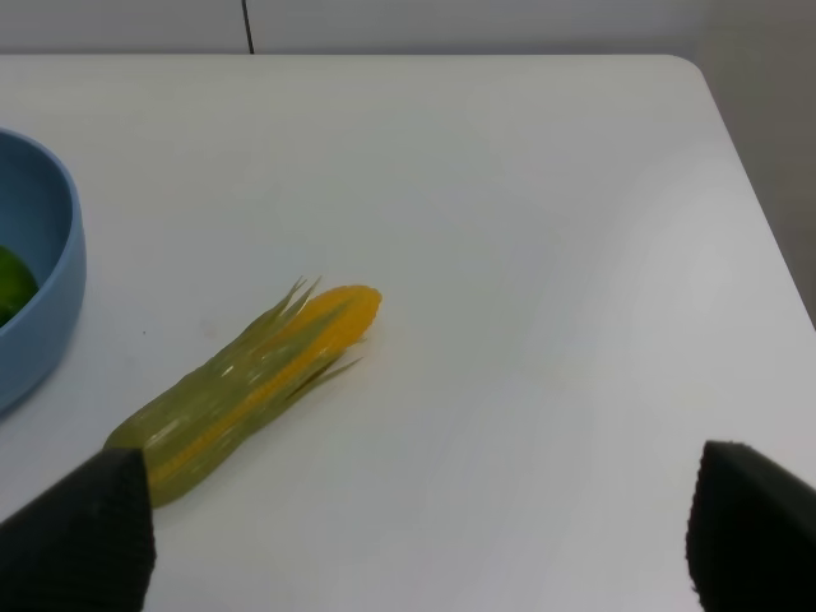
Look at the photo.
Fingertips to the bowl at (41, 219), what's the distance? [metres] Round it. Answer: About 0.43 metres from the bowl.
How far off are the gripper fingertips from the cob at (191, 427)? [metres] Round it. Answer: roughly 0.30 metres
